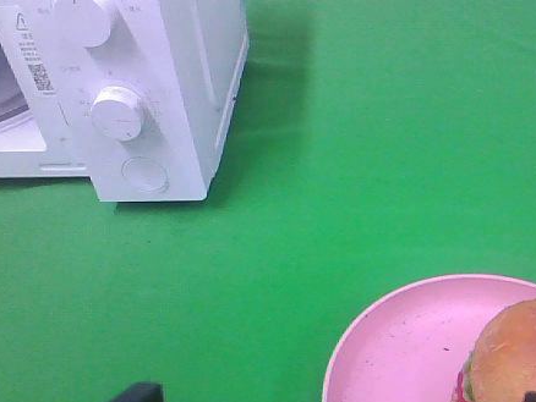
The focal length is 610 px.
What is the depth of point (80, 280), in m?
0.484
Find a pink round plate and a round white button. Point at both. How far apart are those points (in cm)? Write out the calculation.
Pink round plate: pixel (397, 361), depth ≈ 42.4 cm
Round white button: pixel (83, 21), depth ≈ 39.1 cm
Gap across the image ≈ 29.9 cm
Depth gap = 42.4 - 39.1 = 3.3 cm
Total distance = √(gap across the image² + depth gap²) = √(29.9² + 3.3²) = 30.1 cm
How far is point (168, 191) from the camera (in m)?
0.509
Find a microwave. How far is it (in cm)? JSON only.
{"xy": [114, 92], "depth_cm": 43.6}
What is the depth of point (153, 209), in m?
0.536
